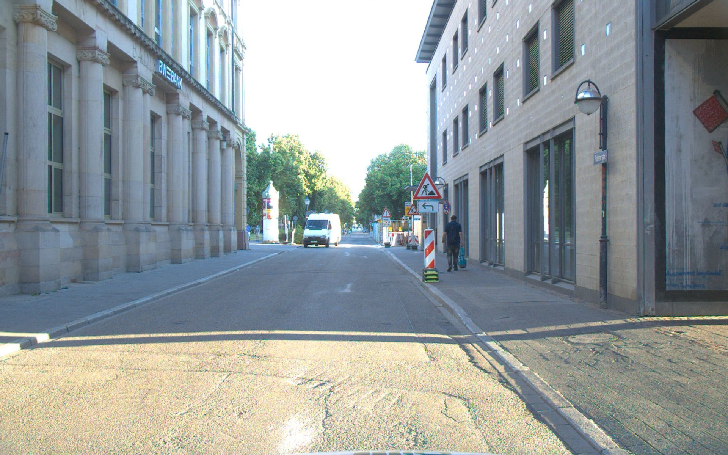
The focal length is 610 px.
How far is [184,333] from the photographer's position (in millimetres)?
9105

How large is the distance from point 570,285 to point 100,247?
11865 mm

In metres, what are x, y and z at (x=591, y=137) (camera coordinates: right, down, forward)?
(4.13, -1.53, 11.39)

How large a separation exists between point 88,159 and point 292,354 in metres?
11.4

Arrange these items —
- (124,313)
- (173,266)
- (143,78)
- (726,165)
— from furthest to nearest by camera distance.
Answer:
1. (173,266)
2. (143,78)
3. (124,313)
4. (726,165)

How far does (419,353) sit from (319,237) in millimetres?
38108

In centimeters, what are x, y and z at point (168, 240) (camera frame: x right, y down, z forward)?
(-766, 59, 2329)

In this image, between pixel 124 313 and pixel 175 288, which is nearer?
pixel 124 313

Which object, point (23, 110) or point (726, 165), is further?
point (23, 110)

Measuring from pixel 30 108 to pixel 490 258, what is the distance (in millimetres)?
13861

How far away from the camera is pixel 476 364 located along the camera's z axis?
282 inches

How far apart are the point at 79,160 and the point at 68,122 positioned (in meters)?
0.98

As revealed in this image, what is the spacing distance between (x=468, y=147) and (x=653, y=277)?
50.6 ft

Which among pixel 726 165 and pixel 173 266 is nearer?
pixel 726 165

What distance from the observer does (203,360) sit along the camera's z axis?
722 cm

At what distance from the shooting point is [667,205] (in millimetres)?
9311

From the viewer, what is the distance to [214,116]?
29.3 metres

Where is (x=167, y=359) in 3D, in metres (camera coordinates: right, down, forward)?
(-2.42, 1.54, 7.31)

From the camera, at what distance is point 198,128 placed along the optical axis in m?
27.4

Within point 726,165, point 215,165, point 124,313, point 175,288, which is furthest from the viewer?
point 215,165

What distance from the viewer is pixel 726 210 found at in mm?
9358

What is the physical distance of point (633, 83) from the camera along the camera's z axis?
966 centimetres

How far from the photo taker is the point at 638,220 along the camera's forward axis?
31.1 ft
